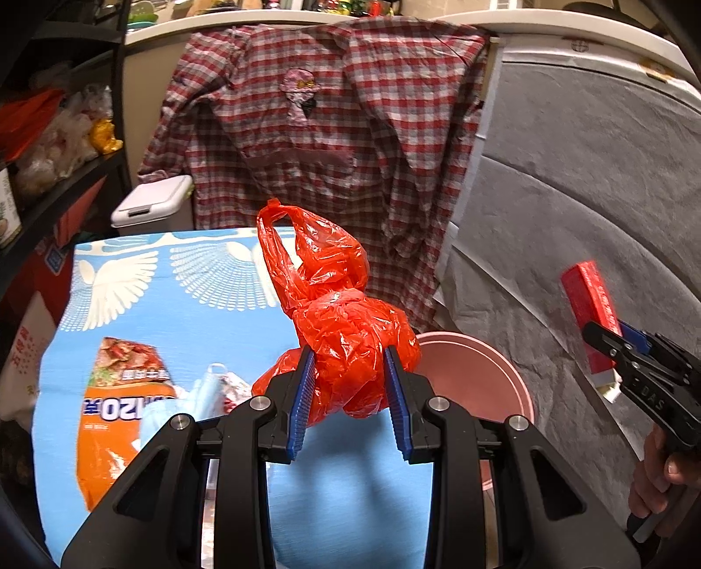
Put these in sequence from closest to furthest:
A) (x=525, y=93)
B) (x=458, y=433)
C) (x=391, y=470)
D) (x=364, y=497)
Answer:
(x=458, y=433) < (x=364, y=497) < (x=391, y=470) < (x=525, y=93)

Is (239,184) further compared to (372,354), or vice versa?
(239,184)

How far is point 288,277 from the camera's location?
147 millimetres

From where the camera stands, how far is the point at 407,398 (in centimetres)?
7.9

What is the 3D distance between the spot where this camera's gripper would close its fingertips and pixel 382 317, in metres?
0.025

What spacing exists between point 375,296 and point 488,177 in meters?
0.485

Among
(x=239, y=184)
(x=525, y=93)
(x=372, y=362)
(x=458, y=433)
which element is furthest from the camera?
(x=239, y=184)

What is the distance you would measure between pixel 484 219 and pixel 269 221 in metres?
0.398

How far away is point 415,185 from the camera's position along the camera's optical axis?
1.597 feet

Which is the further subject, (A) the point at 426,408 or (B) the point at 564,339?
(B) the point at 564,339

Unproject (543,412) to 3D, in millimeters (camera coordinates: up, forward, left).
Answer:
(-200, 308, -302)

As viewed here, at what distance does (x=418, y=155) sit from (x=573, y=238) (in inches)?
12.14

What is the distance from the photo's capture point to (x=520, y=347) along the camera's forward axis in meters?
0.368

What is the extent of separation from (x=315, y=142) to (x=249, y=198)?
0.899 feet

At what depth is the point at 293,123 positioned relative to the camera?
1.819ft

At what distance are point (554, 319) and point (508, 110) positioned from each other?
342mm

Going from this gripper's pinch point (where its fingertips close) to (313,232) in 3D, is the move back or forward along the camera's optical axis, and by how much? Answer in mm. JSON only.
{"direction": "forward", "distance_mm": 29}

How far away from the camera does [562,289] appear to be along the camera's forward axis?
29.2 centimetres

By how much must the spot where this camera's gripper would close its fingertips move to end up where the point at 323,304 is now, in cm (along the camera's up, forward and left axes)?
(2.5, 0.3, 1.4)

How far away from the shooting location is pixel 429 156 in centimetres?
44.1

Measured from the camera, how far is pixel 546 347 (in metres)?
0.320

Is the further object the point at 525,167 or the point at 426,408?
the point at 525,167

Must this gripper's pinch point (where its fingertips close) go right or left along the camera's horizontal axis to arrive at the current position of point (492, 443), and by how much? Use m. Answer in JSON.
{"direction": "right", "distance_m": 0.041}

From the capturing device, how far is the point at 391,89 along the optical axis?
0.416 meters

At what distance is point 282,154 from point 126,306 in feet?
1.653

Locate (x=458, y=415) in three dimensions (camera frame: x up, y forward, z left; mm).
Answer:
(-38, 68, -31)

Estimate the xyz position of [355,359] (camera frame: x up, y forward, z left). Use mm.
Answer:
(-32, 111, -2)
